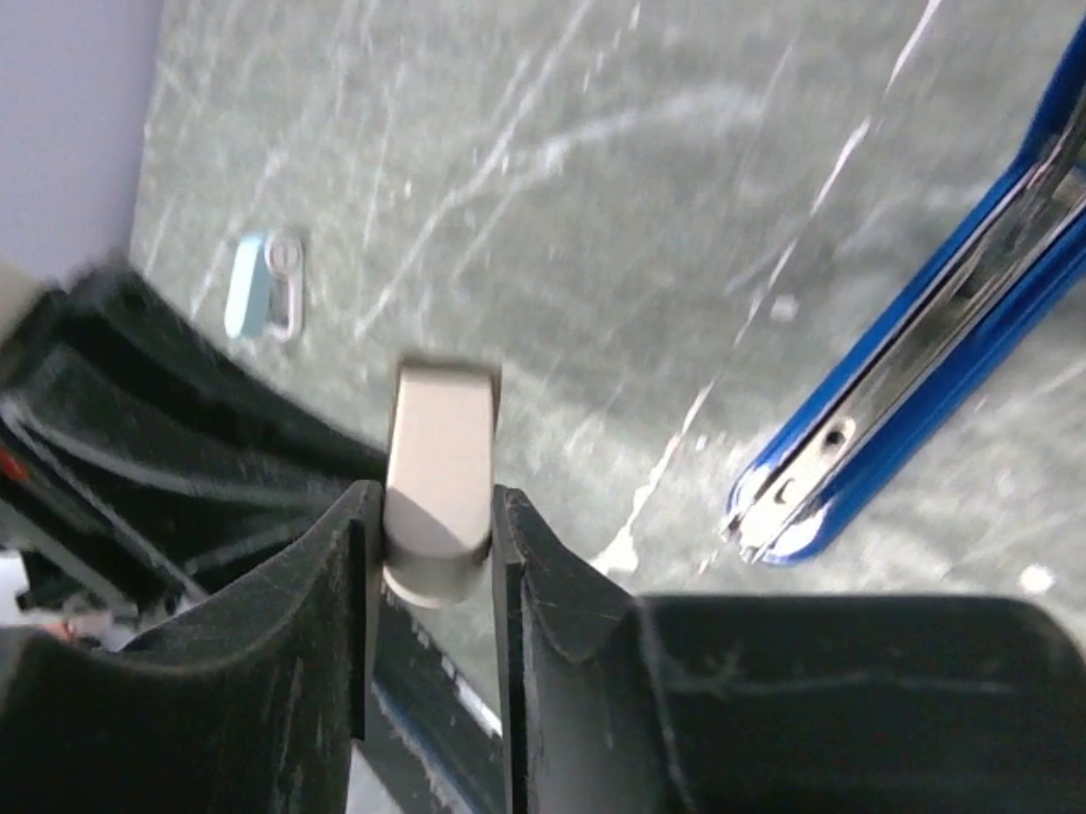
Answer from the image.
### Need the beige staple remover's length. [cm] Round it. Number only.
5

